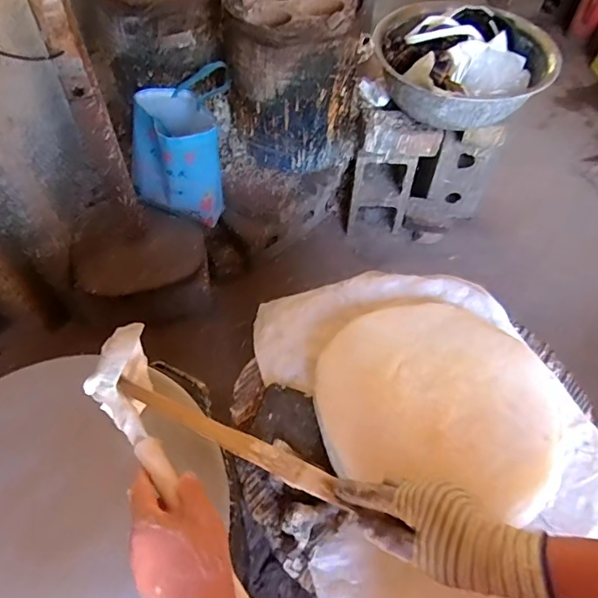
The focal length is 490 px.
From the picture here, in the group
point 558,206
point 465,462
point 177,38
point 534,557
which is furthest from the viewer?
point 558,206

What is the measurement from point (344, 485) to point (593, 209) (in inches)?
82.17

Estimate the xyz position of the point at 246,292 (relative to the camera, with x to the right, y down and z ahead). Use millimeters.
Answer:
(-192, -26, 1751)

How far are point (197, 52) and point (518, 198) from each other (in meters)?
1.446

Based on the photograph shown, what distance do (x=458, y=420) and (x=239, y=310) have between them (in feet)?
3.302

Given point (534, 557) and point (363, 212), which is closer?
point (534, 557)

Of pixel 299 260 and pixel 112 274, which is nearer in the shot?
pixel 112 274

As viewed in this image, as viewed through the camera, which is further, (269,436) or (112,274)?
(112,274)

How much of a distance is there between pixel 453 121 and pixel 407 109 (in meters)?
0.144

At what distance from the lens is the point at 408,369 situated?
838mm

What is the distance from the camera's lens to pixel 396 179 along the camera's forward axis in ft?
5.618

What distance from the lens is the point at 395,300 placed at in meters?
0.958

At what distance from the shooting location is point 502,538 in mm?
429

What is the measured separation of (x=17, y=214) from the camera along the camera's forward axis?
48.52 inches

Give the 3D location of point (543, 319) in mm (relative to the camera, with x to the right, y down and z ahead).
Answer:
(850, 68, 1749)

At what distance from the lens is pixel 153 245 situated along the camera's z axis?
59.14 inches

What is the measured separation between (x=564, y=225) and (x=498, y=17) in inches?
36.45

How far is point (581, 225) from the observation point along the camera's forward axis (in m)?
2.043

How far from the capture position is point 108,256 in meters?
1.487

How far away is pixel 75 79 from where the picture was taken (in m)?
1.060

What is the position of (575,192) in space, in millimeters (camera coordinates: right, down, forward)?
(1205, -467, 2150)

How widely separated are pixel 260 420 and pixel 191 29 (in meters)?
1.157

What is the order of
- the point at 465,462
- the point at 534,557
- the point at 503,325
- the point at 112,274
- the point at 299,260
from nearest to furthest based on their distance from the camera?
the point at 534,557 → the point at 465,462 → the point at 503,325 → the point at 112,274 → the point at 299,260
